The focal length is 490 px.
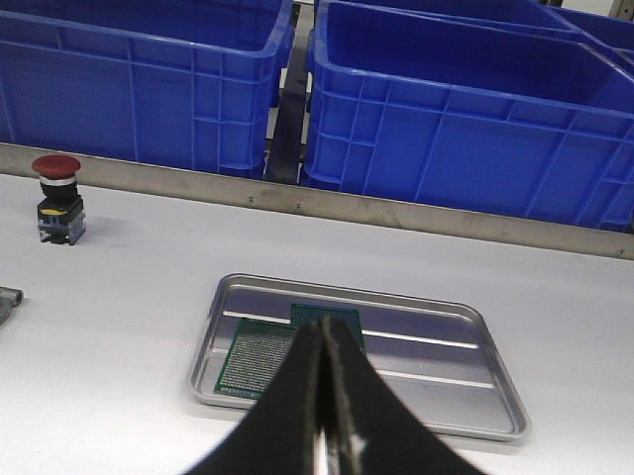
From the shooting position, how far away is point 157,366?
0.345 m

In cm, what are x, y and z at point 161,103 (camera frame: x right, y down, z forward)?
(-16.5, -13.3, 53.1)

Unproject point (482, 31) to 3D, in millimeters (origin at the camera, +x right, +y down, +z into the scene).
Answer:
(268, -310, 780)

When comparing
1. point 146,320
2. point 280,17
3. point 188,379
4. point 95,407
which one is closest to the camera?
point 95,407

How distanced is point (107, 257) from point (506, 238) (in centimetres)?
45.8

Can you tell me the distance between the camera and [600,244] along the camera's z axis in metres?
0.612

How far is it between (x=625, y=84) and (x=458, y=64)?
0.252m

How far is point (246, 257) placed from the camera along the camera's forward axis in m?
0.490

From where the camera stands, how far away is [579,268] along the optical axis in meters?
0.574

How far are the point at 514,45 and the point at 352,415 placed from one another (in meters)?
0.844

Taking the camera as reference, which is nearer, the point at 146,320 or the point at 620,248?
the point at 146,320

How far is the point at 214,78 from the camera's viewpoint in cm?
51.2

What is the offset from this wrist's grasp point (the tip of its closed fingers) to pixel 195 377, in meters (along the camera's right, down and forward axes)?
(-0.084, 0.072, 0.221)

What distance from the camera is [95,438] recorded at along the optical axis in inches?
11.34

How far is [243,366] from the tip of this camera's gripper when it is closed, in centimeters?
25.2

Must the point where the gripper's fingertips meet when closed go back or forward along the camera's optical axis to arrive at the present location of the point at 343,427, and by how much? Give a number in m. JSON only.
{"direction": "back", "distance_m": 0.043}

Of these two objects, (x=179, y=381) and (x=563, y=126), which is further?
(x=563, y=126)

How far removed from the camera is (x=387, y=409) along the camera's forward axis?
77mm

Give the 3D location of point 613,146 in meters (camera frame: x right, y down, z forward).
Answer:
(0.332, -0.088, 0.545)

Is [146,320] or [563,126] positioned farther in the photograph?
[563,126]

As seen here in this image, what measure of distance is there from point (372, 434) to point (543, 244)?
61.0 cm

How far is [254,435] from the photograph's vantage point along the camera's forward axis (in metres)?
0.070

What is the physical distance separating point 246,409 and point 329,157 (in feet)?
1.064

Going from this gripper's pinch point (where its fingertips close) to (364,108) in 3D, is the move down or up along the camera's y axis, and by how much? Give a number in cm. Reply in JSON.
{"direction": "up", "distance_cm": 15.9}

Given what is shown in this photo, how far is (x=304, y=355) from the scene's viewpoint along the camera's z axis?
0.095 m

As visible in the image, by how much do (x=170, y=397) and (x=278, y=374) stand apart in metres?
0.264

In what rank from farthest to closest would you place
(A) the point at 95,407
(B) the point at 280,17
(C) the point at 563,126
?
(B) the point at 280,17, (C) the point at 563,126, (A) the point at 95,407
